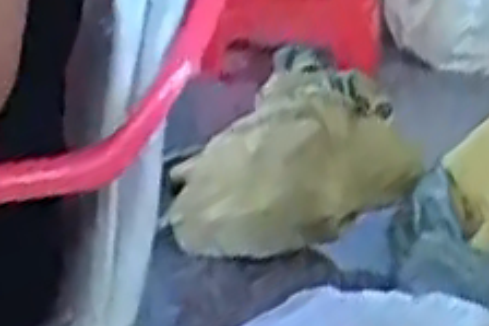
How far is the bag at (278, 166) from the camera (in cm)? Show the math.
Edge pixels: (358, 69), (189, 254)
Actual span ≈ 36.0 cm
Span in the image = √((358 − 189)² + (254 − 69)²) = 251 px
Focal length ≈ 1250 px
Depth = focal length × actual span ÷ span in the image = 1250 × 36.0 ÷ 251 = 179.3 cm
